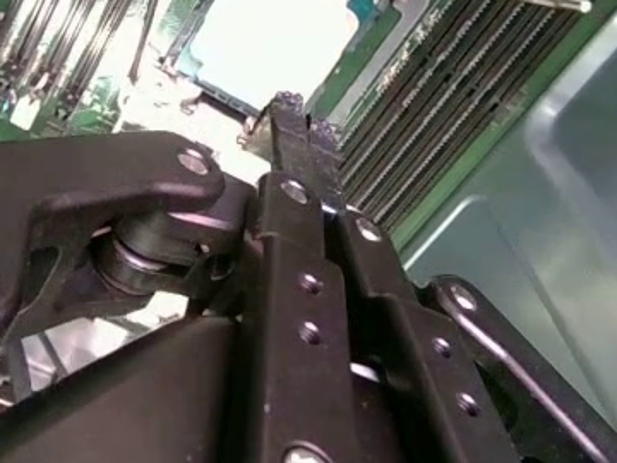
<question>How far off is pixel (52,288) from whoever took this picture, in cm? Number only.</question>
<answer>9.6</answer>
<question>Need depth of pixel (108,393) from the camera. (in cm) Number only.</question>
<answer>6.8</answer>
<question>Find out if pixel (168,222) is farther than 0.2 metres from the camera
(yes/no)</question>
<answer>no</answer>
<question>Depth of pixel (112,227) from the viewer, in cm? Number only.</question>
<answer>10.5</answer>
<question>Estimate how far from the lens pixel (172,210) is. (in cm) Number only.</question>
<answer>10.5</answer>
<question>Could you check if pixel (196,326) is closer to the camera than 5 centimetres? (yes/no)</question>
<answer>no</answer>
